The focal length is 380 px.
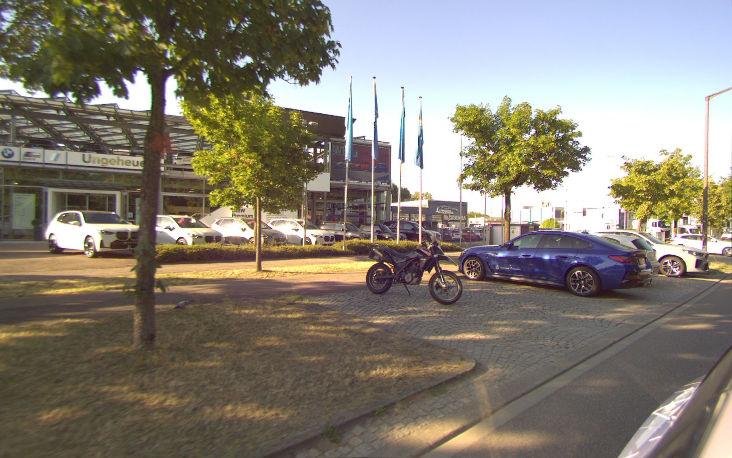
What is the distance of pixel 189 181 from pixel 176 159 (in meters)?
1.79

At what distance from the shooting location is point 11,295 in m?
6.90

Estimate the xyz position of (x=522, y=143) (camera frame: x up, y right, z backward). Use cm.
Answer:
(386, 797, -1875)

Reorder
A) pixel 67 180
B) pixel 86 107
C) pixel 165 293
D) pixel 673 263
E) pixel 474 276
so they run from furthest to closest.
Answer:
pixel 67 180, pixel 673 263, pixel 474 276, pixel 165 293, pixel 86 107

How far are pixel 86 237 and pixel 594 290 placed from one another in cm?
1609

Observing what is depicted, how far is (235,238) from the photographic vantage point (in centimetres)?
1811

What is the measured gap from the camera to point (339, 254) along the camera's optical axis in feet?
54.9

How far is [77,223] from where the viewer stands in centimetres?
1399

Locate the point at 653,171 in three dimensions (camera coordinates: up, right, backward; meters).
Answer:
(2.45, 14.11, -18.28)

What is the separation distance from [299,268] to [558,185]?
14974mm

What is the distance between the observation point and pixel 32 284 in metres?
7.95

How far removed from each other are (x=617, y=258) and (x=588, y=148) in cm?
1260

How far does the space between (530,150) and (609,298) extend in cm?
1268

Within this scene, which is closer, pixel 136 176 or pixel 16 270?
pixel 16 270

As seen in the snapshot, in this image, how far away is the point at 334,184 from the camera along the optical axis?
99.1ft

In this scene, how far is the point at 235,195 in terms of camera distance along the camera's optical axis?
15.2m

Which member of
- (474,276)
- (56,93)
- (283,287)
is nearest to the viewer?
(56,93)

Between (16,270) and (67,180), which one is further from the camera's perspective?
(67,180)

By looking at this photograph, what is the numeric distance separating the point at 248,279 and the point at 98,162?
19.8m

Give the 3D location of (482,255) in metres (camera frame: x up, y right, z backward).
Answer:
(-0.83, 3.41, -10.62)

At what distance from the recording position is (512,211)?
19.9 m

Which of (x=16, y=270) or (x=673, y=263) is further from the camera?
(x=673, y=263)

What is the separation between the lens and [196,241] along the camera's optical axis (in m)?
15.3
